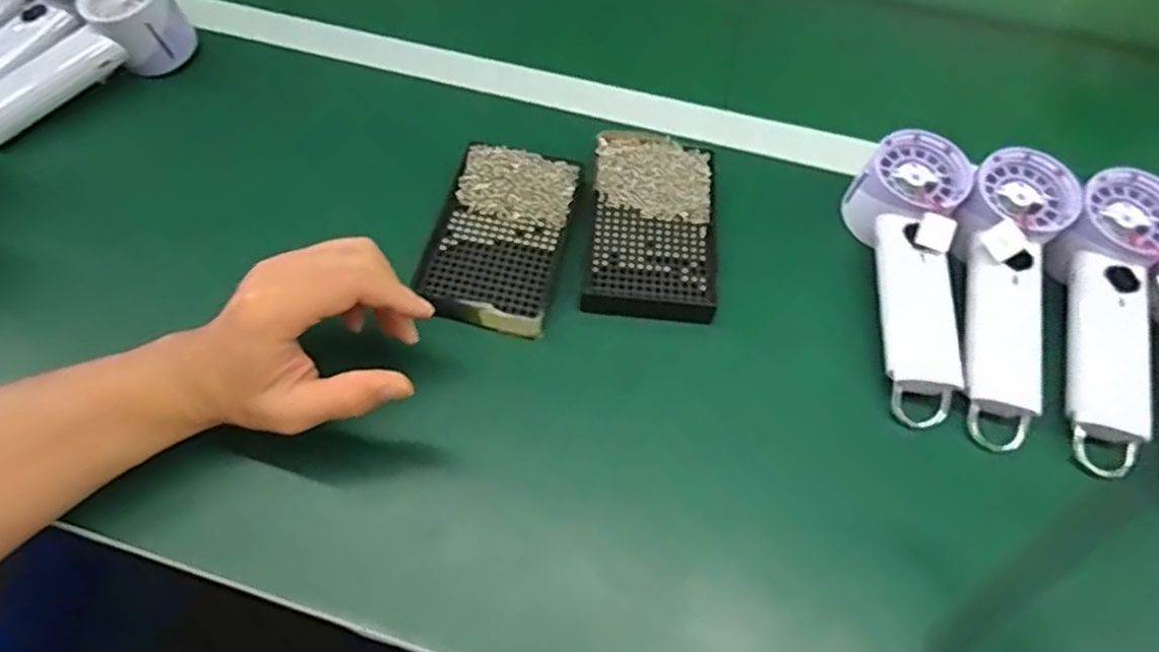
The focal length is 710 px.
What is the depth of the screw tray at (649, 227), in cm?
49.5
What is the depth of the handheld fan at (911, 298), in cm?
45.7
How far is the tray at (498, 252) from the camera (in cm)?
48.4
